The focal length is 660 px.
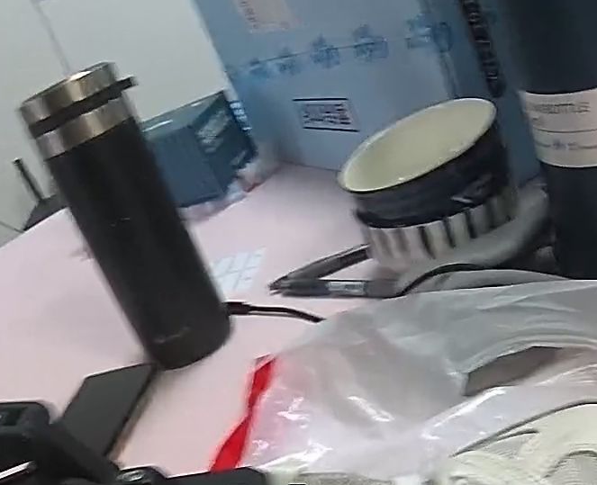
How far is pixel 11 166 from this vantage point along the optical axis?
2031 mm

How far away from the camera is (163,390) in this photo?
0.439 m

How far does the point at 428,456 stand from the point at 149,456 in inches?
6.84

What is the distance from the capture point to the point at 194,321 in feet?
1.489

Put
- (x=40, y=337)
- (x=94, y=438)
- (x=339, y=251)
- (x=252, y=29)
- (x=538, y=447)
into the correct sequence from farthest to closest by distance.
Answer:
(x=252, y=29)
(x=40, y=337)
(x=339, y=251)
(x=94, y=438)
(x=538, y=447)

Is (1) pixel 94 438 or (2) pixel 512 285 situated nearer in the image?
(2) pixel 512 285

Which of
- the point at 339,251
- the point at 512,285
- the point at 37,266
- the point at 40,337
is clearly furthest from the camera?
the point at 37,266

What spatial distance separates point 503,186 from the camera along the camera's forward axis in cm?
41.3

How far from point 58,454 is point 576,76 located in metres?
0.278

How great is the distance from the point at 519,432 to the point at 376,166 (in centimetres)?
29.5

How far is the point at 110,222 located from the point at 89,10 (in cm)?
194.0

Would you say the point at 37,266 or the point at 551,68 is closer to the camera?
the point at 551,68

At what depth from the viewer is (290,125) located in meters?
0.807

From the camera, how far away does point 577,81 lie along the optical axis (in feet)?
0.991

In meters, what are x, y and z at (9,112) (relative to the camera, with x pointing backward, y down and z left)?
(-2.012, -0.443, 0.920)

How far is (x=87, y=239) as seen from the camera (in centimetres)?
44.0

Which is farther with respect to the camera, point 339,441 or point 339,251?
point 339,251

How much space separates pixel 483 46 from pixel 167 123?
432mm

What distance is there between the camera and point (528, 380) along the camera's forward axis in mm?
291

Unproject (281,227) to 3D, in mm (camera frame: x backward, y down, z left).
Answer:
(-653, -15, 16)

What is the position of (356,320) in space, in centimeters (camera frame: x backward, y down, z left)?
(-32.5, 3.8, -2.8)

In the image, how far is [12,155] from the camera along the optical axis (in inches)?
79.99

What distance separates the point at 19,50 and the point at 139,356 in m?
1.842
